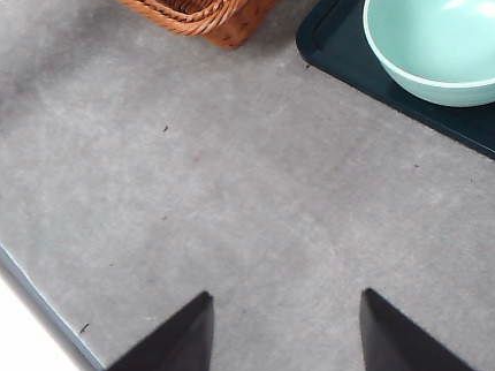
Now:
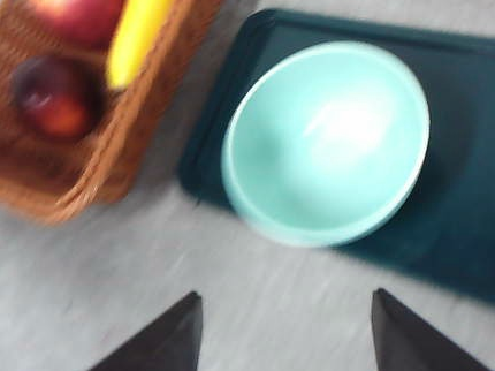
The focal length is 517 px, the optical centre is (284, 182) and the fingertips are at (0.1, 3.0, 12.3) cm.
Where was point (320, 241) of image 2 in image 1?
[435, 93]
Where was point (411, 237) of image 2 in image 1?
out of view
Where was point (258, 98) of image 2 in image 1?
out of view
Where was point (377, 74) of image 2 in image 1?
out of view
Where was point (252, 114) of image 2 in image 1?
out of view
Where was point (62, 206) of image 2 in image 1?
[192, 22]
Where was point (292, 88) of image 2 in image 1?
out of view
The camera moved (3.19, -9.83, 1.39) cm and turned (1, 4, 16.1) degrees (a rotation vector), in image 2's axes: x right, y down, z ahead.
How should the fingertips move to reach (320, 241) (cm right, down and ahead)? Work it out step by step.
Match in image 1: (435, 93)
Lens distortion: small
Corrected for the turn = (435, 93) rotated by (-1, -4, -16.1) degrees = (368, 71)
Shift in y = 71 - 241 = -170 px
Pixels from centre = 71 - 182 = -111 px
Depth = (focal length · move down - pixels from centre · move ahead) / shift = (517 · (-9.83) - (-111) · 1.39) / (-170) = (-5082.11 - (-154.29)) / (-170) = -4927.82 / (-170) = 29.0 cm
Right of the camera = (x - centre x) · depth / focal length = (320 - 284) · 29.0 / 517 = 2.0 cm
Down from the camera = (y - centre y) · depth / focal length = (241 - 182) · 29.0 / 517 = 3.3 cm
Offset = (right, down, depth) - fingertips = (2.0, 3.3, 29.0) - (0.1, 3.0, 12.3) = (1.9, 0.3, 16.7) cm
Between the fingers? no
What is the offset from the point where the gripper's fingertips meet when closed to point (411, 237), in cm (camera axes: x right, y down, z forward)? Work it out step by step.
Match in image 1: out of view, so can't triangulate
Depth ≈ 31.8 cm
Right of the camera = (x - centre x) · depth / focal length = (411 - 284) · 31.8 / 517 = 7.8 cm
Down from the camera = (y - centre y) · depth / focal length = (237 - 182) · 31.8 / 517 = 3.4 cm
Offset = (right, down, depth) - fingertips = (7.8, 3.4, 31.8) - (0.1, 3.0, 12.3) = (7.7, 0.4, 19.5) cm
Between the fingers? no
